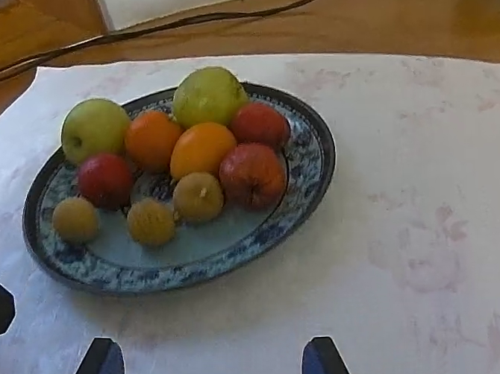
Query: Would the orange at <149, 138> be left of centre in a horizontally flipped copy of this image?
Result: no
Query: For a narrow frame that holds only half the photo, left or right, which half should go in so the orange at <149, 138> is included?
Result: left
